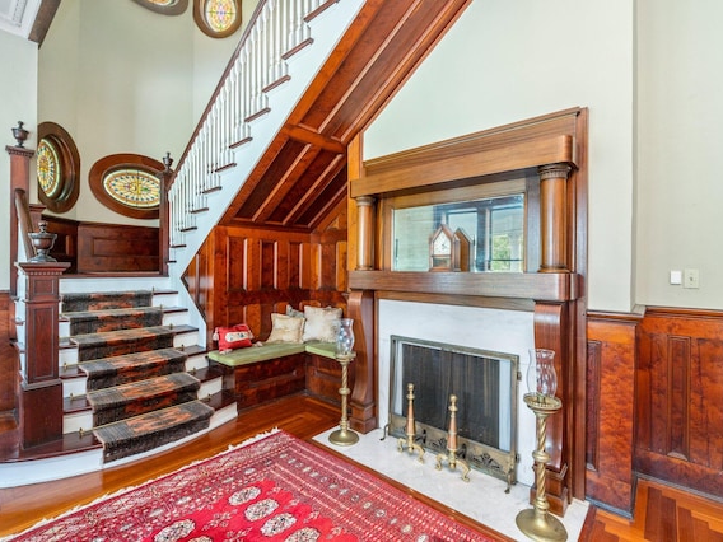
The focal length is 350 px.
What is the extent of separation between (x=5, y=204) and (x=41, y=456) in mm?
2280

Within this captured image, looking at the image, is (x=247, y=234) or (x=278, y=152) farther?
(x=247, y=234)

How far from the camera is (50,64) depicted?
4.08 metres

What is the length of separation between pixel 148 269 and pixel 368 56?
4.55 m

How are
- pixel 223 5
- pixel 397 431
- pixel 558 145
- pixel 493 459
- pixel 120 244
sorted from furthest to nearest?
pixel 223 5
pixel 120 244
pixel 397 431
pixel 493 459
pixel 558 145

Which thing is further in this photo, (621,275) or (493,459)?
(493,459)

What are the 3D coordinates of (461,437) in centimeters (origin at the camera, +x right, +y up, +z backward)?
(67, -111, -237)

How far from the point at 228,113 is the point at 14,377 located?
296 cm

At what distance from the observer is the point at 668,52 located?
2106 mm

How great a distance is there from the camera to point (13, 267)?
3.11m

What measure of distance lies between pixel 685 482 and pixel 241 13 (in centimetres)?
801

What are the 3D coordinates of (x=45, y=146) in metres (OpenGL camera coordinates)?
(-3.76, 1.48, -4.22)

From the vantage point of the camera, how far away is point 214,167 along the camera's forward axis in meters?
3.36

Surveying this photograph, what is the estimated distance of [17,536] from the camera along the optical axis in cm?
170

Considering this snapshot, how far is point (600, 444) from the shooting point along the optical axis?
6.40ft

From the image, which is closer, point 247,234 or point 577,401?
point 577,401

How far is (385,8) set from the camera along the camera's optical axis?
2.15 metres

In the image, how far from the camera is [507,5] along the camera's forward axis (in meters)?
2.20

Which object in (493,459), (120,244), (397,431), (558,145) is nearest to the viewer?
(558,145)

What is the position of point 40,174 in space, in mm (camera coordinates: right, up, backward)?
(-3758, 1122, -4145)

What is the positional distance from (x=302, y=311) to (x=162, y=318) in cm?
143

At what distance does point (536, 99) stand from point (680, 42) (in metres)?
0.90

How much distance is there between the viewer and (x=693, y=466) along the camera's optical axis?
2.05 meters
